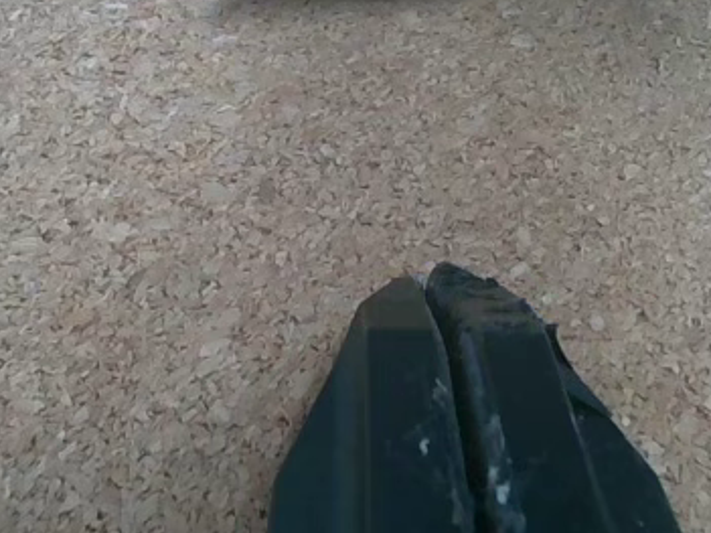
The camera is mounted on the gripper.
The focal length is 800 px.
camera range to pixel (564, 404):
2.8 inches.
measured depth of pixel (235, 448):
3.8 inches.
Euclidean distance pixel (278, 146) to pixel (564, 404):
2.5 inches.
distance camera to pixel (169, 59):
5.0 inches.
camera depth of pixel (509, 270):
4.3 inches.
